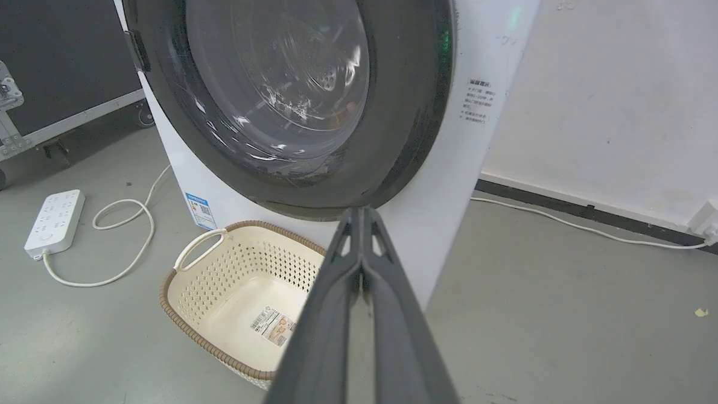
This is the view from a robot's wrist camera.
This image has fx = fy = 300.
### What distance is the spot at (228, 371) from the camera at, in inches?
21.0 in

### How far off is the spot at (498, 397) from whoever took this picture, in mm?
530 mm

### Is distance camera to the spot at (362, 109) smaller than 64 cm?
yes

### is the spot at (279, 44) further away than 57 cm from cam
no

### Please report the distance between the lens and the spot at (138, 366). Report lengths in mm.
527 mm

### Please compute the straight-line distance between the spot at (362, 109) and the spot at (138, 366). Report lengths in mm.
613 mm

